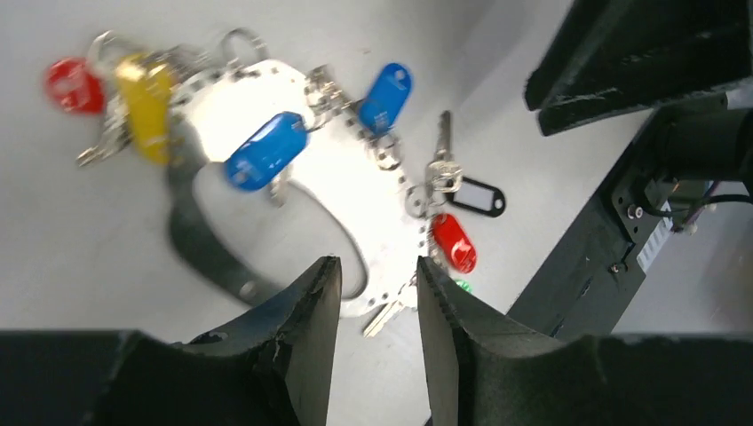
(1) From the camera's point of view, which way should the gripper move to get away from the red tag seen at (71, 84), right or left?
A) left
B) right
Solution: B
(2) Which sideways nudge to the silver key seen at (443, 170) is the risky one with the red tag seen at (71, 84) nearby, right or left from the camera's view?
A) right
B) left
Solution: B
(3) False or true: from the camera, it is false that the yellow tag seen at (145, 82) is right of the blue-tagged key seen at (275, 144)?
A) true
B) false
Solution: A
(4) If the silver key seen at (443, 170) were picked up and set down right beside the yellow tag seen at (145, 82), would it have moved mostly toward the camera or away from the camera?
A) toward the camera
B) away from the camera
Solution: A
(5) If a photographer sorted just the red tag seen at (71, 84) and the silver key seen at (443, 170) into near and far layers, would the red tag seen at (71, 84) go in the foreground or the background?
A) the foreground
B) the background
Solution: A
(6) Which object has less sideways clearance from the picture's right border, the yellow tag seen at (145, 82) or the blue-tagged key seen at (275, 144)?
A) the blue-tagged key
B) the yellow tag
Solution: A
